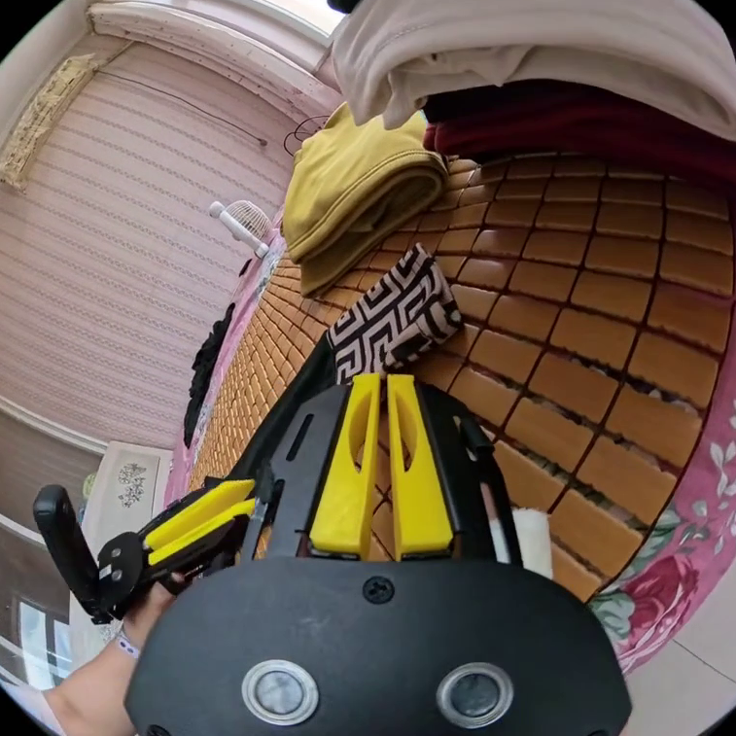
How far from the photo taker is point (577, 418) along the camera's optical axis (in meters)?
0.093

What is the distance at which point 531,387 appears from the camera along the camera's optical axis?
0.114 meters

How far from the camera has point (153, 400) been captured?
1564 mm

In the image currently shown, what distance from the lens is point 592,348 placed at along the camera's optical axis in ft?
0.312

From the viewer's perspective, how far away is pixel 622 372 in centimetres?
8.2

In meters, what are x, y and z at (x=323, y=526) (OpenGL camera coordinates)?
(-0.012, -0.040, -0.061)

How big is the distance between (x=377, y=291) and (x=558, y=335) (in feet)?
0.479

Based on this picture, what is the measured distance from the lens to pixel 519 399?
11.7cm

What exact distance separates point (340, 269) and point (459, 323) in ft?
0.644

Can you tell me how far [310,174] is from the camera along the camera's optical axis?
321 mm

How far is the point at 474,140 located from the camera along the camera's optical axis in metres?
0.140

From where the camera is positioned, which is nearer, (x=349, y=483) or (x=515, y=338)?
(x=349, y=483)

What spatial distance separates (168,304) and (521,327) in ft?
6.449

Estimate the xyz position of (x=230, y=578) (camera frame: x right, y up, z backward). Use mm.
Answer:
(-30, -44, -43)

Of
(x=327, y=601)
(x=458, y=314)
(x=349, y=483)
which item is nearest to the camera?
(x=327, y=601)

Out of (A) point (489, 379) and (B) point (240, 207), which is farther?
(B) point (240, 207)

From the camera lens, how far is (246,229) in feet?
3.334

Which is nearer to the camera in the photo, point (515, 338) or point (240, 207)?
point (515, 338)

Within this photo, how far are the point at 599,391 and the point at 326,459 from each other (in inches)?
4.41

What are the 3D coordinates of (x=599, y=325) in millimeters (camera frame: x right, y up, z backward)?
(104, 20, -94)

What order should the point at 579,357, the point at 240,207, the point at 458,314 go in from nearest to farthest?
1. the point at 579,357
2. the point at 458,314
3. the point at 240,207

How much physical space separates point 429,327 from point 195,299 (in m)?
1.881

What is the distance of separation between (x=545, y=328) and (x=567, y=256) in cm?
4.4
